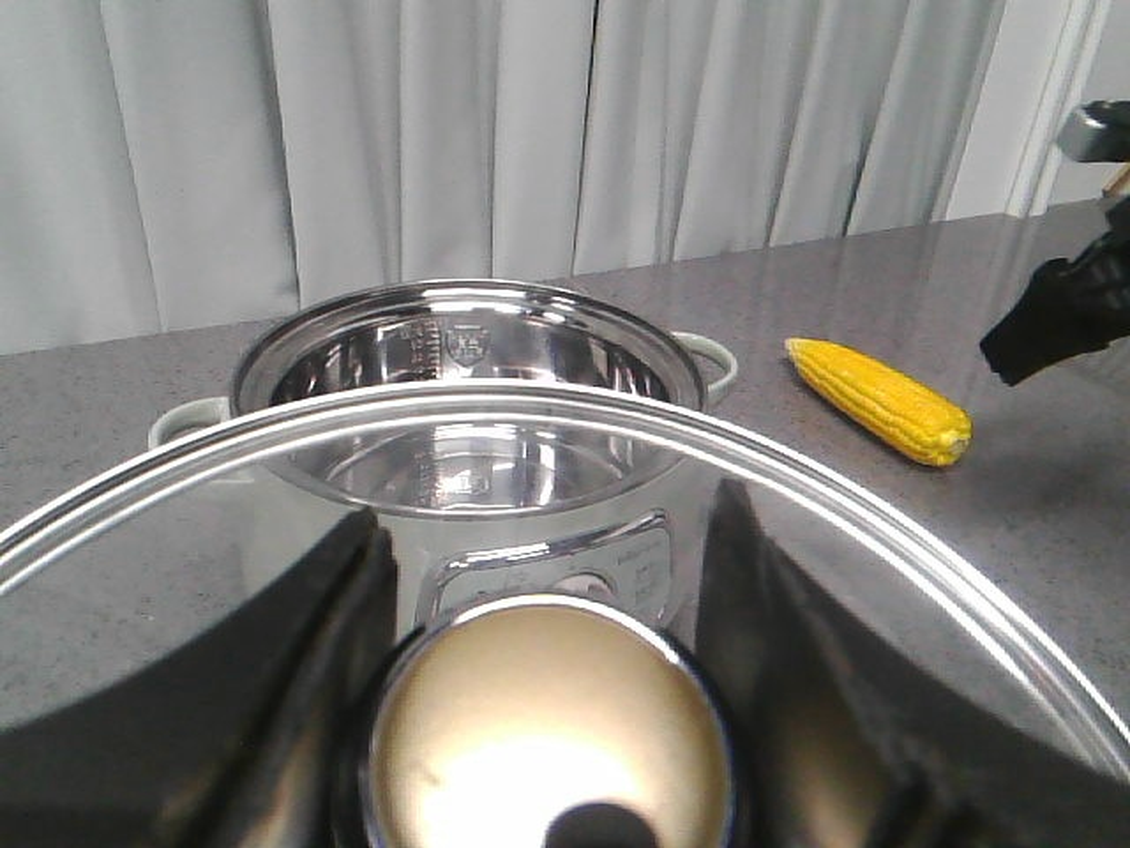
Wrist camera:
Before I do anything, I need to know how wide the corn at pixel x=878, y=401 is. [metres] 0.051
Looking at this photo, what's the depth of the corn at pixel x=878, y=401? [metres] 0.643
